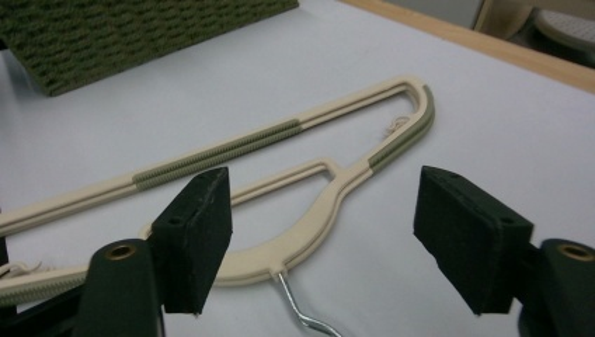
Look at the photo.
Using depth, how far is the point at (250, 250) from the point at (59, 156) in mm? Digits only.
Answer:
215
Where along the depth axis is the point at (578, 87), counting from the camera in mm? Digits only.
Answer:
341
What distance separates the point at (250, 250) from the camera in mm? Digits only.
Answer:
208
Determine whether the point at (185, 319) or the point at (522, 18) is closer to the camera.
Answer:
point at (185, 319)
